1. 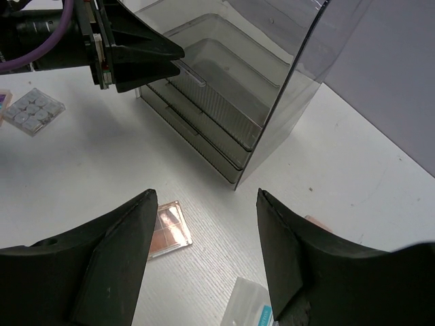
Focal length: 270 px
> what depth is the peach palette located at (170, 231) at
37.9 centimeters
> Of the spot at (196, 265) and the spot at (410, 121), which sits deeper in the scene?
The spot at (410, 121)
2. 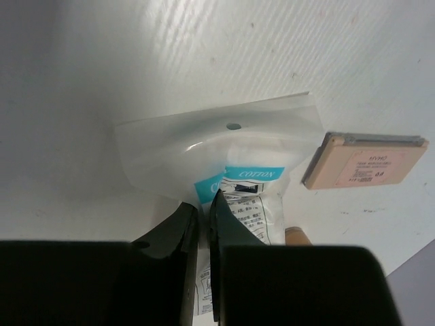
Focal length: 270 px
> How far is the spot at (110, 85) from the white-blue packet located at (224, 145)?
5.9 centimeters
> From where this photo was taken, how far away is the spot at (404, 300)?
42.2 centimeters
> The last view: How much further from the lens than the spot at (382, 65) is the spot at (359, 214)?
11.2 centimeters
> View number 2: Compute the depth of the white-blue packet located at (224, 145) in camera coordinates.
13.2 centimeters
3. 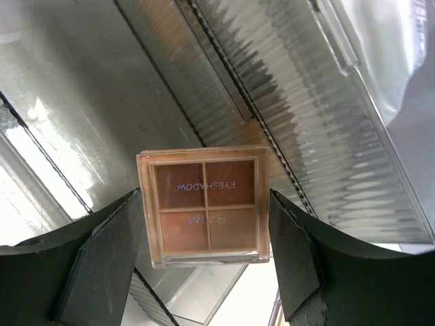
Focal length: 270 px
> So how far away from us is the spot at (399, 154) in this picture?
10.1 centimeters
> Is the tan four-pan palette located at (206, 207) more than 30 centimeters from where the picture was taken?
No
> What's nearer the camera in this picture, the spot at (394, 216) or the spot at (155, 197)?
The spot at (394, 216)
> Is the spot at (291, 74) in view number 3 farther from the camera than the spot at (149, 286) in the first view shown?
No
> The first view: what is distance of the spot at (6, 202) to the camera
37.2 centimeters
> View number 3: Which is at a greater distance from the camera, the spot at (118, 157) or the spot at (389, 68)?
The spot at (118, 157)
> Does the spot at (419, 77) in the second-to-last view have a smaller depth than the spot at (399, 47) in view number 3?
No
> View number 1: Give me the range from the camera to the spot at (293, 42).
37.5 centimeters
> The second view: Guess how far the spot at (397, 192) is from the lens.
26.9 centimeters
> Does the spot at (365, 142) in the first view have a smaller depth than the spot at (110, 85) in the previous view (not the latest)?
No
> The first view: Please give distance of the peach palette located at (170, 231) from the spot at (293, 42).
32.1 centimeters
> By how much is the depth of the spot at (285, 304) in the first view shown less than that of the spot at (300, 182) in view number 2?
11.4 centimeters
